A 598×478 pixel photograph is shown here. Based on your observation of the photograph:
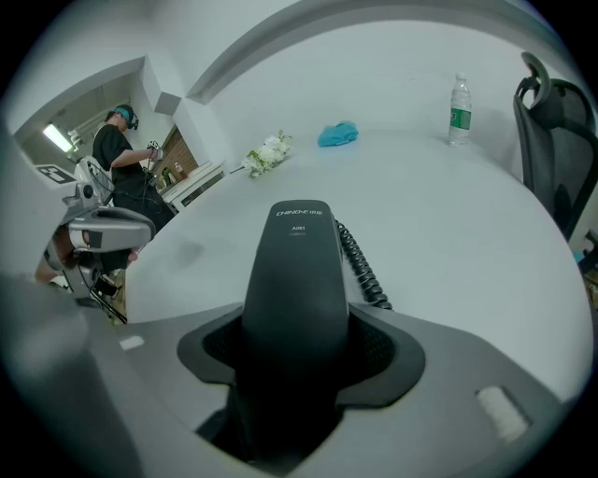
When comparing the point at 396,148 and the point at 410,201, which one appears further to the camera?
the point at 396,148

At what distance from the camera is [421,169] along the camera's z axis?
205 mm

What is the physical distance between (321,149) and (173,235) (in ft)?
1.696

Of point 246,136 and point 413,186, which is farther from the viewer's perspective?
point 246,136

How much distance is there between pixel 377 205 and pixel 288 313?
0.170 meters

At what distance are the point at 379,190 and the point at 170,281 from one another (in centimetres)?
36.9

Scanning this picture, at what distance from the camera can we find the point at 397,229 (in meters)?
0.138

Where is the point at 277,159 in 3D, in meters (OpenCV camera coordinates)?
(-0.069, -0.244, 0.415)

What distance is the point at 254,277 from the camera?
85 millimetres

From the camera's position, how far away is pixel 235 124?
94.4 centimetres

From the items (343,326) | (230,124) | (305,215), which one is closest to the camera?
(343,326)

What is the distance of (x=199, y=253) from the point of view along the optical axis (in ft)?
0.698

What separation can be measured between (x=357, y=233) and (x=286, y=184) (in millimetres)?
205

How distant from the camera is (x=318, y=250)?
9.8 centimetres

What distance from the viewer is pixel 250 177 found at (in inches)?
16.36

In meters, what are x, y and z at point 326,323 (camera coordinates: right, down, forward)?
(0.015, 0.050, 0.072)

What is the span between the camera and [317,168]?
315mm

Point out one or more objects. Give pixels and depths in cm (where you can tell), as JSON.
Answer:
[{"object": "blue cloth", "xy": [338, 133], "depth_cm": 43.0}, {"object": "telephone", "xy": [301, 271], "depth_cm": 8.9}, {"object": "water bottle", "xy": [458, 109]}]
